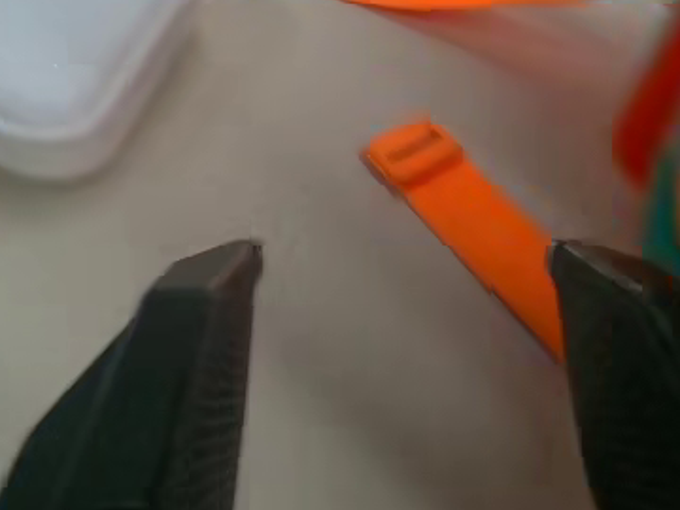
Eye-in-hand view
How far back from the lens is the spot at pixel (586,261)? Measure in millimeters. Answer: Roughly 91 mm
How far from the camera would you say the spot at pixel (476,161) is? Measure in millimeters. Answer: Roughly 203 mm
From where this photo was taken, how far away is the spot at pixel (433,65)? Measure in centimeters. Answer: Roughly 22.4 cm
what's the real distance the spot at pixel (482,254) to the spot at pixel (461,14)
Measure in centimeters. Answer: Roughly 9.7 cm
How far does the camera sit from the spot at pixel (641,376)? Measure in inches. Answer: Roughly 2.8 in
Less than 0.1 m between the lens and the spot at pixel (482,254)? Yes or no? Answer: No
